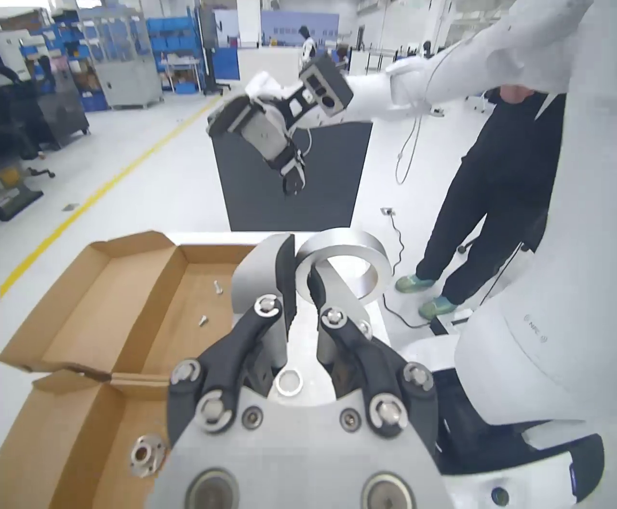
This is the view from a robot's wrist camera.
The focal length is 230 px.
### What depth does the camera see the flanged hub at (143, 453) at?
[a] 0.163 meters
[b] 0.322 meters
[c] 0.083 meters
b

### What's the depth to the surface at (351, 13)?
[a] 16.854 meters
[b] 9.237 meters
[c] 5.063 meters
c

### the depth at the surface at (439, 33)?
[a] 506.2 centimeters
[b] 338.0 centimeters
a

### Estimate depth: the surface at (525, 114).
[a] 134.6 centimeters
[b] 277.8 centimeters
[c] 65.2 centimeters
c

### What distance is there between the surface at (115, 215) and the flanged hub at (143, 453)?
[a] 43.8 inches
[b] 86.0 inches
b

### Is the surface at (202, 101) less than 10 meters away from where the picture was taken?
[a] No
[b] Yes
b

